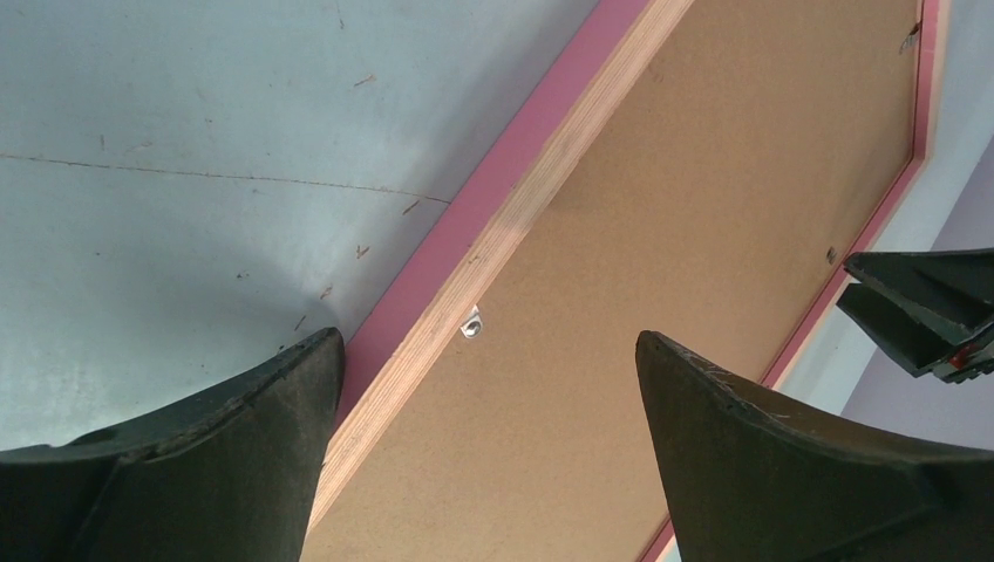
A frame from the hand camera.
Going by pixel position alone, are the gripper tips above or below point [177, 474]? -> Above.
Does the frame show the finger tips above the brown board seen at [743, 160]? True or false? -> False.
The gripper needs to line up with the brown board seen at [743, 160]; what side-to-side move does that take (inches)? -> 5 right
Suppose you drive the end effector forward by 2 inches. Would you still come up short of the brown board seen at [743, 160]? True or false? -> True.
